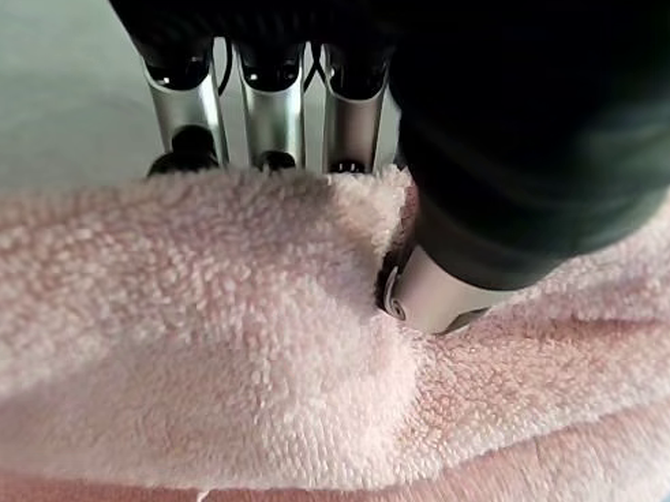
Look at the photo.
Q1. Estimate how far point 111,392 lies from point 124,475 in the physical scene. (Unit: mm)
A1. Roughly 24 millimetres

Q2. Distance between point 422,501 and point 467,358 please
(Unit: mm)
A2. Roughly 38 millimetres

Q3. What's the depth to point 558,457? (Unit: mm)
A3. Roughly 104 millimetres

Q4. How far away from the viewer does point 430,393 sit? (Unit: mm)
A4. Roughly 103 millimetres

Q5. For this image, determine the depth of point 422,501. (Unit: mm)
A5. Roughly 103 millimetres

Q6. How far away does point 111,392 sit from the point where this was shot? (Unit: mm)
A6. Roughly 115 millimetres

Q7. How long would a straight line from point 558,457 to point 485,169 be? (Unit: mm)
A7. Roughly 85 millimetres

